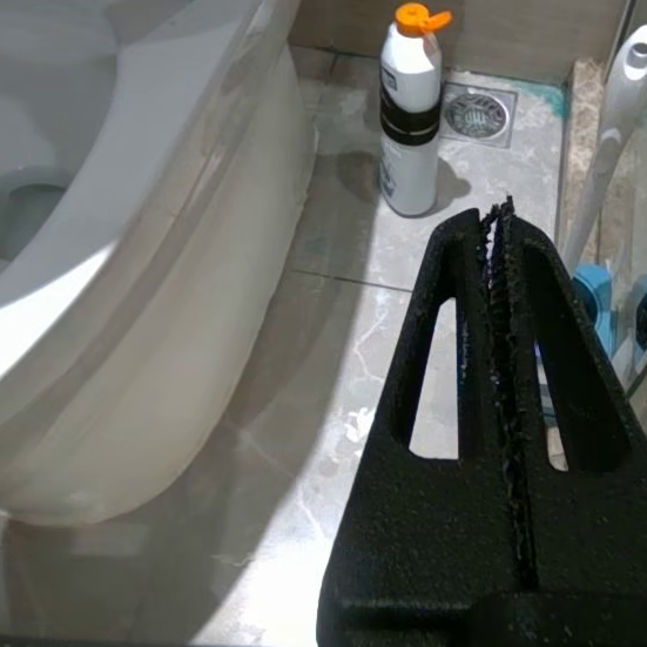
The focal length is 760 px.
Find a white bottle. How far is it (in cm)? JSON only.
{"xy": [411, 47], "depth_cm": 72.2}
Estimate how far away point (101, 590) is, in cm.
68.6
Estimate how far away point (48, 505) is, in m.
0.637
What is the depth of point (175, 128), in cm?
44.2
